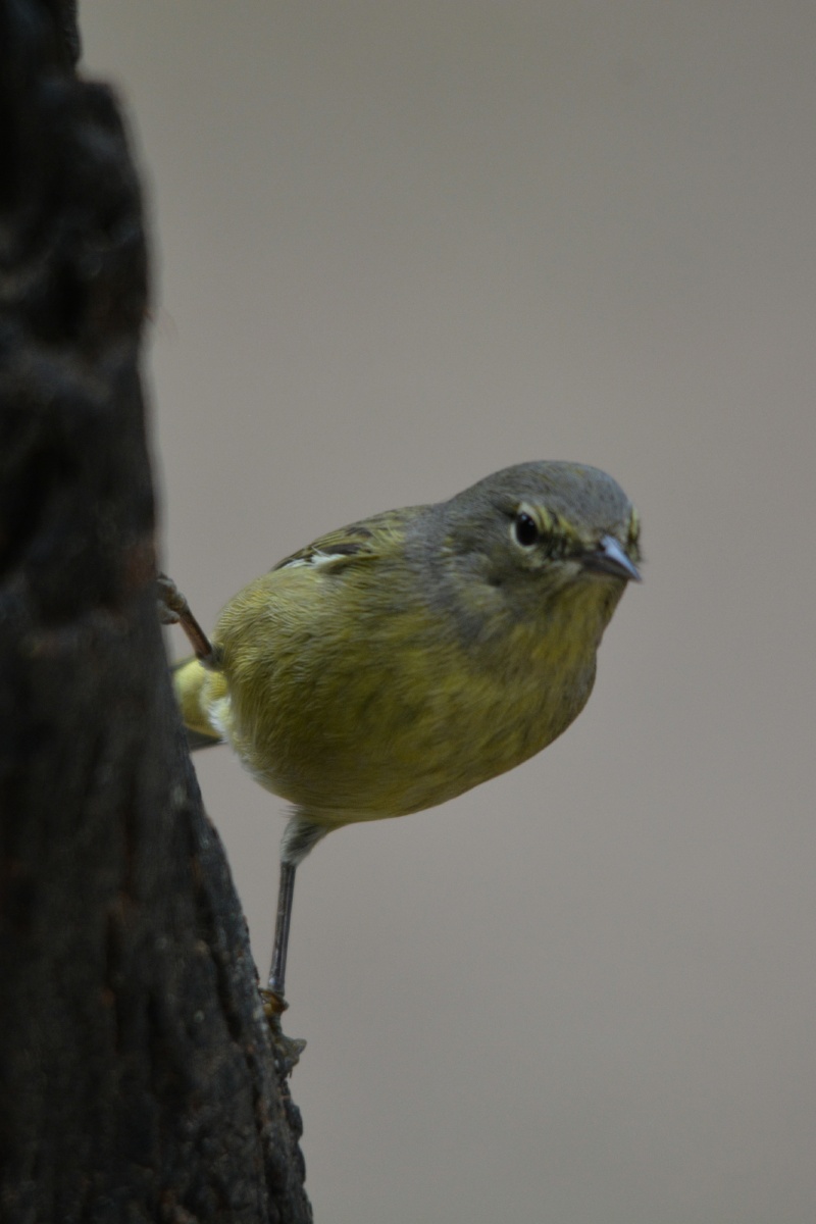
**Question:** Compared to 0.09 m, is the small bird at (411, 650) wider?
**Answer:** No

